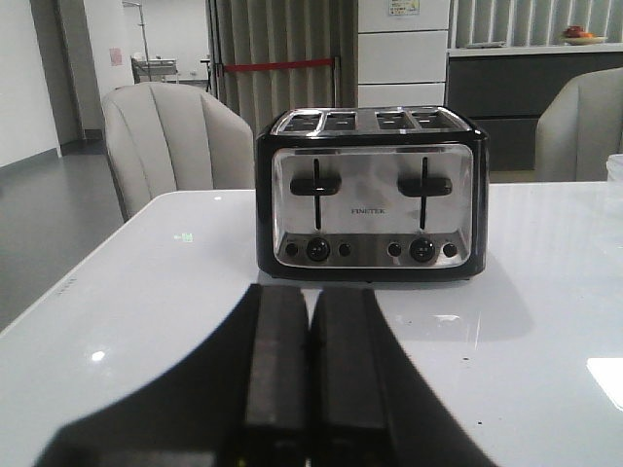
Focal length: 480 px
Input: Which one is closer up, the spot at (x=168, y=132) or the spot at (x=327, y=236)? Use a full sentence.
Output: Looking at the spot at (x=168, y=132) and the spot at (x=327, y=236), what sits nearer the lens is the spot at (x=327, y=236).
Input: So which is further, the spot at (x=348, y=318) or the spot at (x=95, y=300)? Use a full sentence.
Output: Between the spot at (x=348, y=318) and the spot at (x=95, y=300), the object deeper in the scene is the spot at (x=95, y=300).
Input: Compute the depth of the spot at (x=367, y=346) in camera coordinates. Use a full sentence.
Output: From the lens, the spot at (x=367, y=346) is about 9.2 centimeters away.
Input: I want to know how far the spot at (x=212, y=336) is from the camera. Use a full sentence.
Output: Seen from the camera, the spot at (x=212, y=336) lies at a depth of 9.4 centimeters.
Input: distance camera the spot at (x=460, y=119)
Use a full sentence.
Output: The spot at (x=460, y=119) appears at a camera distance of 57.5 centimeters.
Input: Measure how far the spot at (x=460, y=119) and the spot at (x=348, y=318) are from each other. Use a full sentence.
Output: The real-world distance between the spot at (x=460, y=119) and the spot at (x=348, y=318) is approximately 52.0 centimeters.
